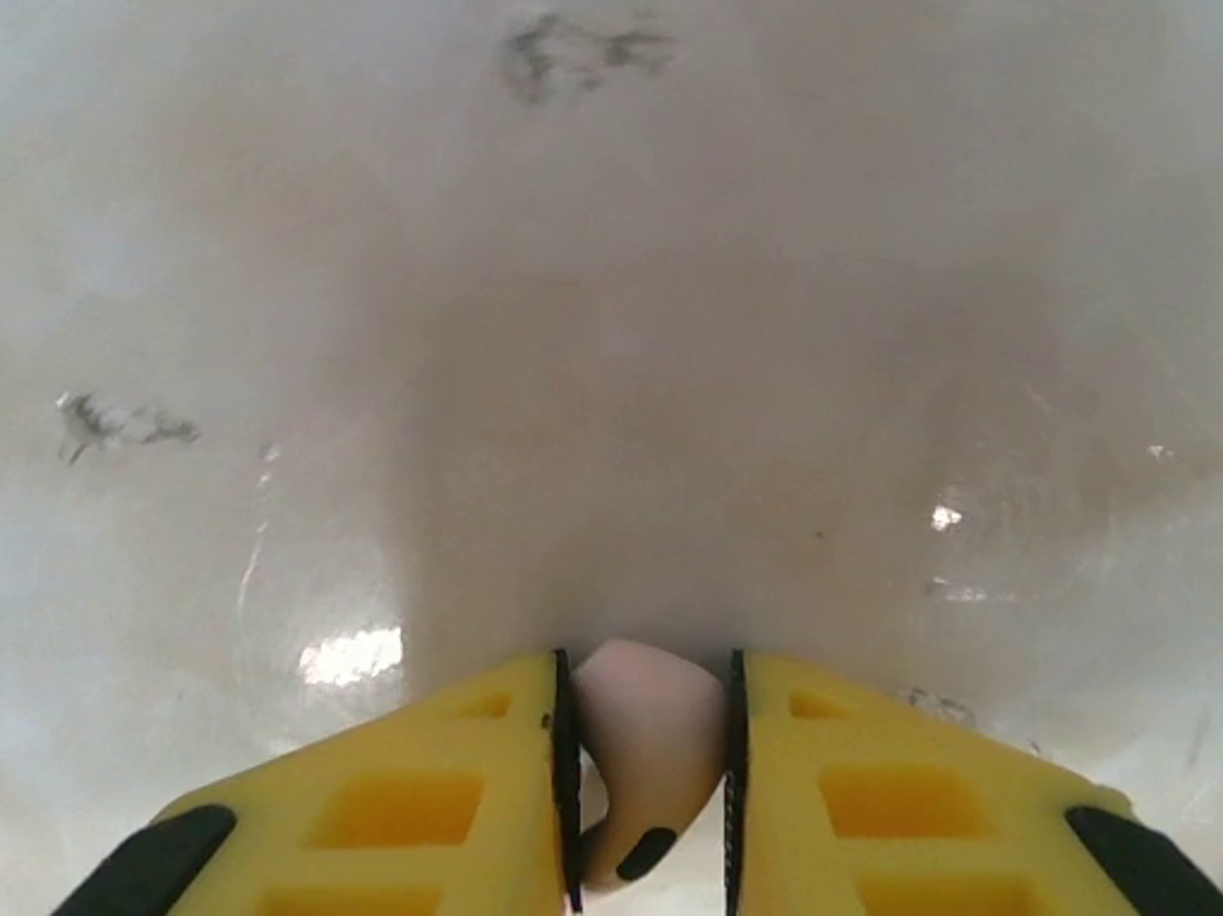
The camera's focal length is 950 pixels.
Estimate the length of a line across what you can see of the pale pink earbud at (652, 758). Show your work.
Actual size ≈ 2.2 cm
Edges: (647, 646), (658, 862)
Size in the image = √((658 - 647)² + (862 - 646)²) = 216 px
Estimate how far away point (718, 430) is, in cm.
8.6
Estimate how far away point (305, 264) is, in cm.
8.2
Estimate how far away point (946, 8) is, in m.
0.075
